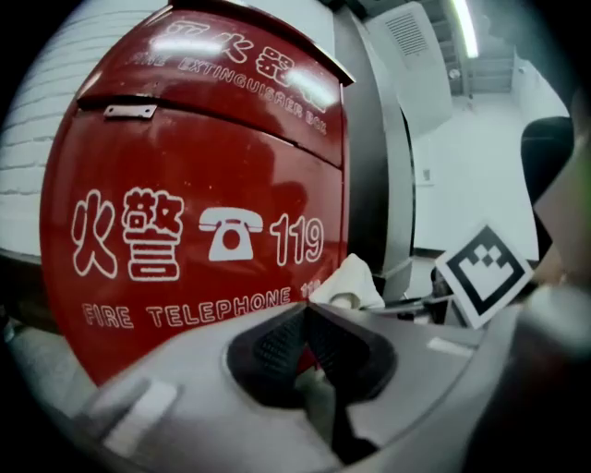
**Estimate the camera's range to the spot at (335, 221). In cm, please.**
It's roughly 17.4 centimetres from the lens.

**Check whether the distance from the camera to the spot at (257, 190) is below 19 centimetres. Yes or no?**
Yes.

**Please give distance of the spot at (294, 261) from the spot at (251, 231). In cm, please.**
Estimated: 5.2 centimetres.

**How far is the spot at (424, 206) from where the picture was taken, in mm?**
It's about 2177 millimetres away.

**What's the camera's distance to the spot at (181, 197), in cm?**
Somewhere near 7.4 centimetres.

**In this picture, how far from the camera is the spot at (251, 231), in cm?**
Somewhere near 10.7 centimetres.

